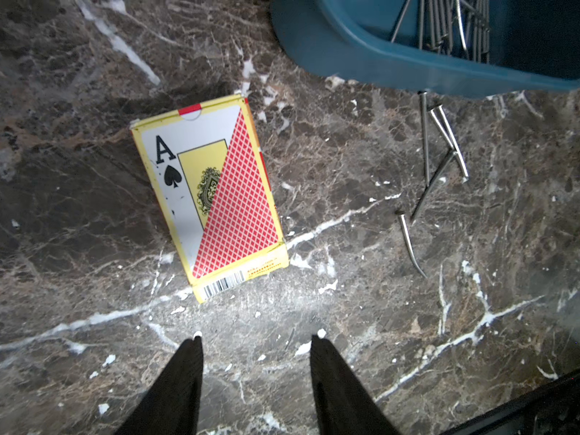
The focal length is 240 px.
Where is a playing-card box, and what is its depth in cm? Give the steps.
Location: (197, 144)
Edge pixels: (163, 213), (267, 178)
Size in the image = √((267 − 163)² + (213 − 178)²) = 110 px
Actual size ≈ 6.4 cm
Depth = focal length × actual size / size in the image = 240 × 6.4 / 110 = 14.0 cm
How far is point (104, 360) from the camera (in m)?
0.154
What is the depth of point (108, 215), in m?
0.146
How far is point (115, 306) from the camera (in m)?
0.152
